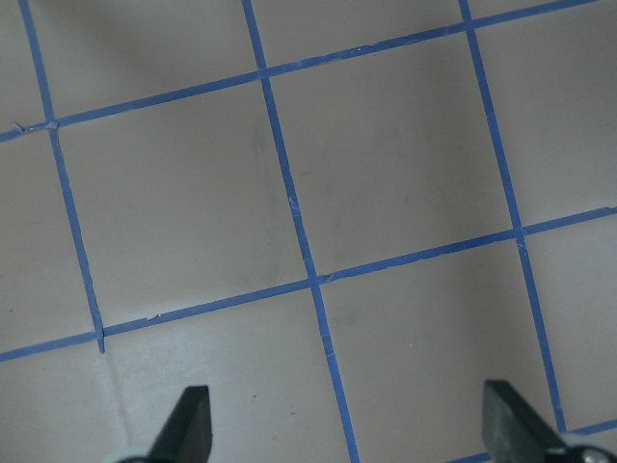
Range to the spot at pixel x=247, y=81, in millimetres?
499 millimetres.
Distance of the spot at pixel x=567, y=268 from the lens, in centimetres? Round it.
51 centimetres.
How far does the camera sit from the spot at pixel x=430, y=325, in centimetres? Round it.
51 centimetres.
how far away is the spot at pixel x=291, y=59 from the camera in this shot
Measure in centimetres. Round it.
50 centimetres.
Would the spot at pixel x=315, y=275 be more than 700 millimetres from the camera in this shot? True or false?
False.
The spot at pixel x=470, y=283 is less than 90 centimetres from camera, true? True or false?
True.
